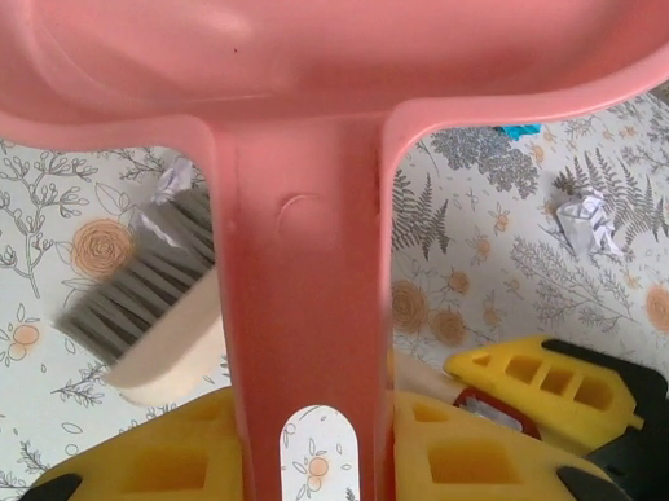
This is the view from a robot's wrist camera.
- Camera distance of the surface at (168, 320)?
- The surface at (168, 320) sits about 25.6 cm away.
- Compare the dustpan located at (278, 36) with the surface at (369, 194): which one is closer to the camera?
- It's the surface at (369, 194).
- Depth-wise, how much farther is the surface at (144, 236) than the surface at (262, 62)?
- By about 22.2 cm.
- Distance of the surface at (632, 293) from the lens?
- 49.6 cm, roughly.
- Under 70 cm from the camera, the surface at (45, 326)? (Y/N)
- Y
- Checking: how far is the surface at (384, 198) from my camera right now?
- Its depth is about 6.9 cm.
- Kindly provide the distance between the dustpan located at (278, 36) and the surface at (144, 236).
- 25.3 cm
